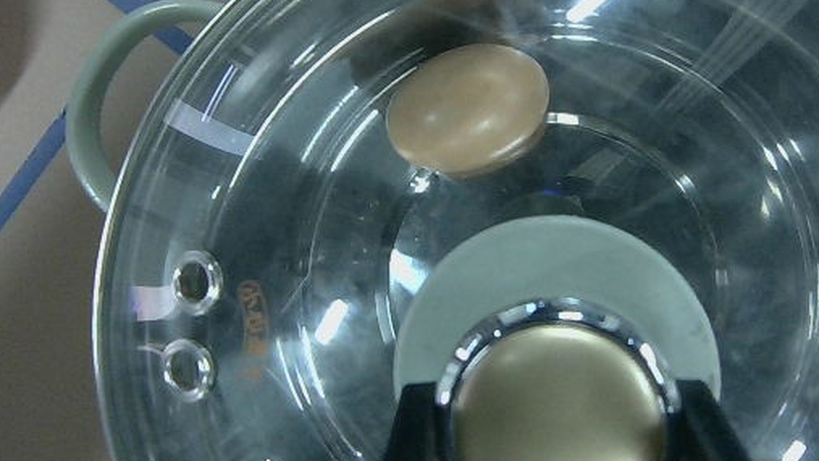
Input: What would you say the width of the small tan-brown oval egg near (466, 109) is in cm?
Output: 5.9 centimetres
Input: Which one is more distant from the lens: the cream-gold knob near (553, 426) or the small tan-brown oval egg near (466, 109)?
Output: the small tan-brown oval egg
